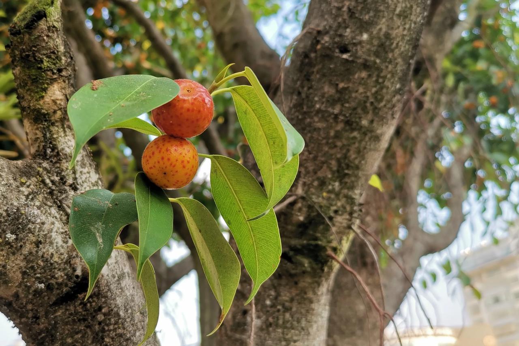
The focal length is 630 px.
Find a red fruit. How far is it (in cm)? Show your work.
Pixel: (185, 111)
Edges: (162, 131), (209, 92)
Size in the image = √((209 − 162)² + (131 − 92)²) = 61 px
Real size ≈ 2.0 cm
Distance from the camera = focal length × real size / size in the image = 630 × 2.0 / 61 = 20.7 cm
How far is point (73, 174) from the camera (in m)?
0.236
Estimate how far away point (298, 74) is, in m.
0.316
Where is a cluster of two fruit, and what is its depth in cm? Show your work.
Pixel: (177, 127)
Edges: (161, 186), (196, 83)
Size in the image = √((196 − 161)² + (186 − 83)²) = 109 px
Real size ≈ 3.6 cm
Distance from the camera = focal length × real size / size in the image = 630 × 3.6 / 109 = 20.8 cm
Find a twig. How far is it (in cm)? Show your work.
Pixel: (401, 269)
Edges: (361, 223), (433, 328)
Size in the image = √((433 − 361)² + (328 − 223)²) = 127 px
Real size ≈ 6.6 cm
Distance from the camera = focal length × real size / size in the image = 630 × 6.6 / 127 = 32.7 cm
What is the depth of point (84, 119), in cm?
17.2
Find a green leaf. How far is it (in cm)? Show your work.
Pixel: (244, 208)
Edges: (222, 156), (268, 277)
Size in the image = √((268 − 222)² + (277 − 156)²) = 129 px
Real size ≈ 4.6 cm
Distance from the camera = focal length × real size / size in the image = 630 × 4.6 / 129 = 22.5 cm
